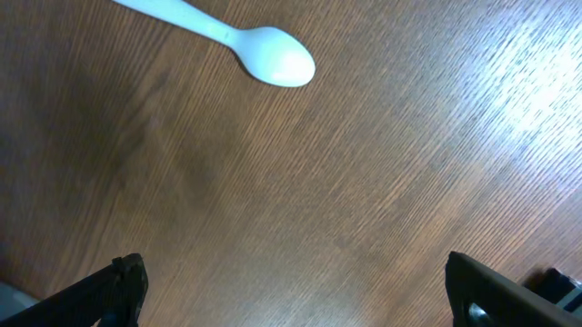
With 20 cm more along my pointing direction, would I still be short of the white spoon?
Nope.
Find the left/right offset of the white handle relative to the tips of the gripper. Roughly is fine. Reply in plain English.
7 cm to the left to line up with the white handle.
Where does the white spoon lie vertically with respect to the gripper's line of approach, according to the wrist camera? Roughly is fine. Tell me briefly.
About 5 cm up.
